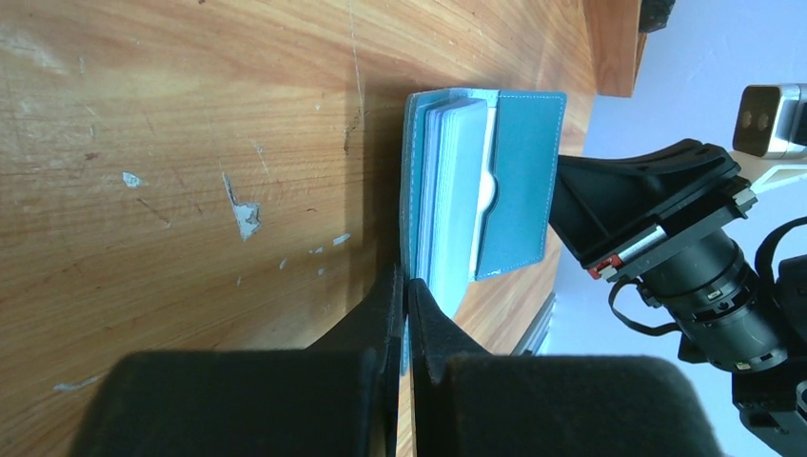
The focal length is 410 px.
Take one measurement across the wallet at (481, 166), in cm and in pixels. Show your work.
Physical size ≈ 9.5 cm
Endpoints: (475, 279), (486, 89)
Apparent size = √((486 − 475)² + (279 − 89)²) = 190 px
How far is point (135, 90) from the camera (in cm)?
7.4
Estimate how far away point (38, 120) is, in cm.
6.3
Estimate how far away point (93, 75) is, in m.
0.068
